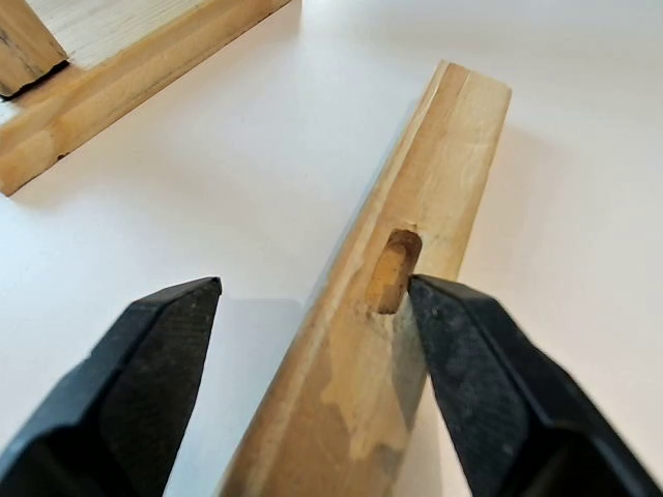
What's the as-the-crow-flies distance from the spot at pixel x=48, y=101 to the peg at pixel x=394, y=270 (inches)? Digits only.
7.5
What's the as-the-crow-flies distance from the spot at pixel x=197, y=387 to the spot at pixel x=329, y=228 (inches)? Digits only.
3.3
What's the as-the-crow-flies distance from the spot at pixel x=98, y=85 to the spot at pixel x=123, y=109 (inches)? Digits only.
0.7
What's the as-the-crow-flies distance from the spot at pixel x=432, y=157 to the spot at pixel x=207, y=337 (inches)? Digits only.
4.4
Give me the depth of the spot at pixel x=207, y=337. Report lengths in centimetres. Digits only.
9.6
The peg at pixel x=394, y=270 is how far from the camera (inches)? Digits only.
4.3
